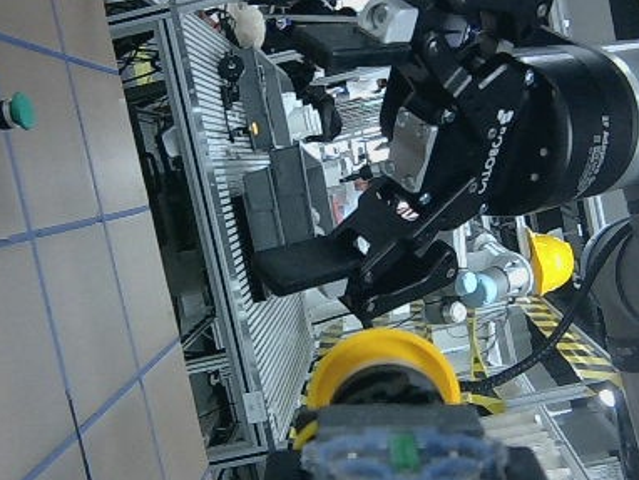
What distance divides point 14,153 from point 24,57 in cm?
15.6

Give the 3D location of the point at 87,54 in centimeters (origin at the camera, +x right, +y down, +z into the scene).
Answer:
(-37.0, -29.7, 124.1)

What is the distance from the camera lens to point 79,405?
957mm

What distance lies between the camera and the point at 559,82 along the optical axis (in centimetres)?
29.5

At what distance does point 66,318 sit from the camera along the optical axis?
96.8 centimetres

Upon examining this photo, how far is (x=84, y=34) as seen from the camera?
124.1cm

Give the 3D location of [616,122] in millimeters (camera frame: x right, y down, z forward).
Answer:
(121, -48, 313)

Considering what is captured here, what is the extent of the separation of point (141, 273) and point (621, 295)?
36.43 inches

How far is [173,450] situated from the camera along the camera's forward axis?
125.8 cm

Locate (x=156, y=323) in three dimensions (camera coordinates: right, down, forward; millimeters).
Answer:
(-272, 140, 1309)

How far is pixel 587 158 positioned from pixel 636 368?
0.268m

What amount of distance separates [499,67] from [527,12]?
0.030 meters

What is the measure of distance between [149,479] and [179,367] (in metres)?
0.277

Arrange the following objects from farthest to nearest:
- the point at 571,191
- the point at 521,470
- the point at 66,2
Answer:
the point at 66,2 > the point at 571,191 > the point at 521,470

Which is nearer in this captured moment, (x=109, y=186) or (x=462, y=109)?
(x=462, y=109)

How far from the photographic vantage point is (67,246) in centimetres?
101.7

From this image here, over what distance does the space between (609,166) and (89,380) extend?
82.4 cm

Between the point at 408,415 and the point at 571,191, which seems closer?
the point at 408,415

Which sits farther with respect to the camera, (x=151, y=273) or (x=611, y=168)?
(x=151, y=273)

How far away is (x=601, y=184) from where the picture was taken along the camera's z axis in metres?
0.324

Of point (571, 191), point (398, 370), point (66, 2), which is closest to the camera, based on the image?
point (398, 370)

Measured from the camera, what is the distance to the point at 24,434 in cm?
81.4

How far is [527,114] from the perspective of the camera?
298 millimetres
